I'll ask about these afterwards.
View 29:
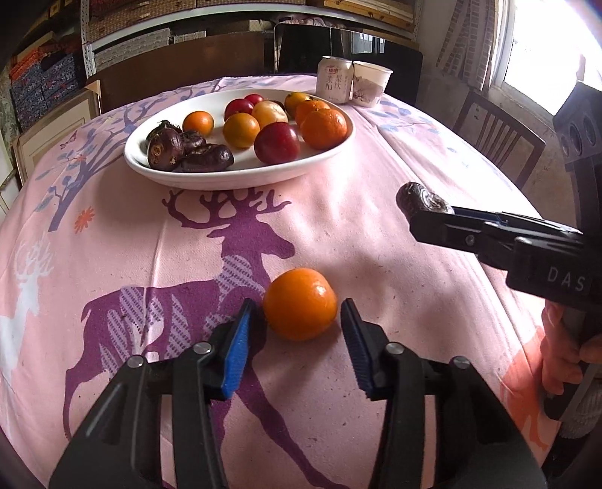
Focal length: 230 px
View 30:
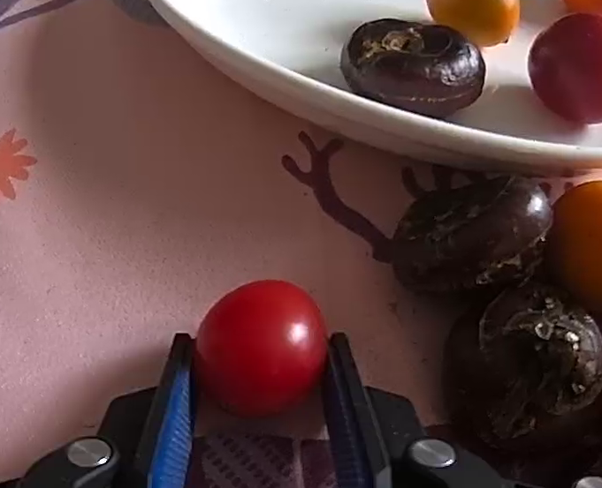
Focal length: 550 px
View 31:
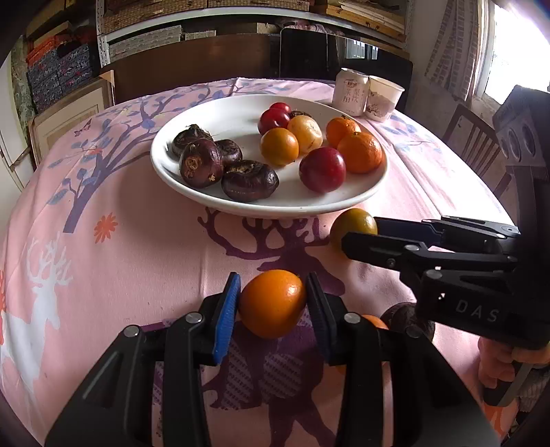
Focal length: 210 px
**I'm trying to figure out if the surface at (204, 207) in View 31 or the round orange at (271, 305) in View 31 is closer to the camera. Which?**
The round orange at (271, 305) in View 31 is closest.

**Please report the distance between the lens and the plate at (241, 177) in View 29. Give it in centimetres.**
Close to 14.7cm.

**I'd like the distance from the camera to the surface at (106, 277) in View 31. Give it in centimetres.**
Around 12.7cm.

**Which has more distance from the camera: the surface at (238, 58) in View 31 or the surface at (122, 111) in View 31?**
I think the surface at (238, 58) in View 31.

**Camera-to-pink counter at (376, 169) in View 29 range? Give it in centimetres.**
Its depth is about 22.6cm.

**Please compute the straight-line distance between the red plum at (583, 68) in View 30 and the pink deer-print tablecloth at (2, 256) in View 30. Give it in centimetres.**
Best guess: 19.1cm.

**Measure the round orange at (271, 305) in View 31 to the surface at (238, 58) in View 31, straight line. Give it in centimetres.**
Somewhere around 114.5cm.

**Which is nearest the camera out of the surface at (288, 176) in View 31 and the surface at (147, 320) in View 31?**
It's the surface at (147, 320) in View 31.

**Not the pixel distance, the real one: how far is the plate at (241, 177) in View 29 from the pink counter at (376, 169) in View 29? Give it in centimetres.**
About 15.0cm apart.

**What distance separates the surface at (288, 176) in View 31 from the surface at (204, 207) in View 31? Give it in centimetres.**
~8.3cm

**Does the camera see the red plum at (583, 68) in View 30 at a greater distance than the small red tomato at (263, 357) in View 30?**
yes

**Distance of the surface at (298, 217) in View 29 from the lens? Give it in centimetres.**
It's about 17.4cm away.

